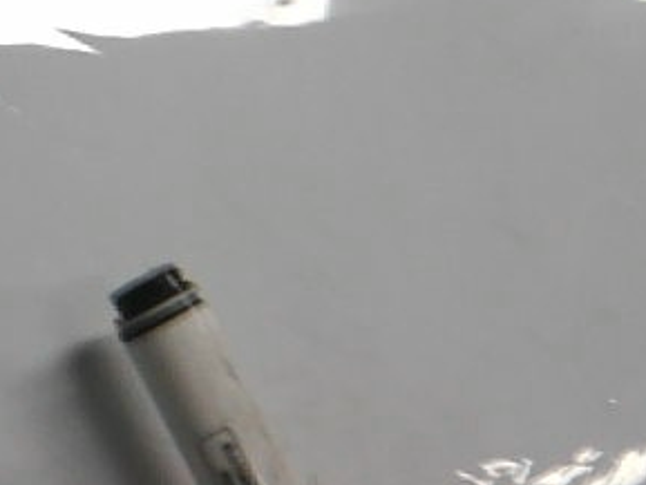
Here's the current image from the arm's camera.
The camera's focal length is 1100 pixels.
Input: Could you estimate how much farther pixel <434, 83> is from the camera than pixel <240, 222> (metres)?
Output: The distance from the camera to pixel <434, 83> exceeds that to pixel <240, 222> by 0.034 m.
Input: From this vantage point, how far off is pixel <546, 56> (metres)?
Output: The camera's distance to pixel <546, 56> comes out to 0.273 m.
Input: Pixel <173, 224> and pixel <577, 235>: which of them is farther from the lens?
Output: Given pixel <173, 224> and pixel <577, 235>, the farther one from the lens is pixel <577, 235>.
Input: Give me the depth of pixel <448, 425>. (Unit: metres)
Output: Pixel <448, 425> lies at roughly 0.233 m from the camera.
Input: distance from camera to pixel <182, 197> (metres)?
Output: The distance between the lens and pixel <182, 197> is 0.215 m.
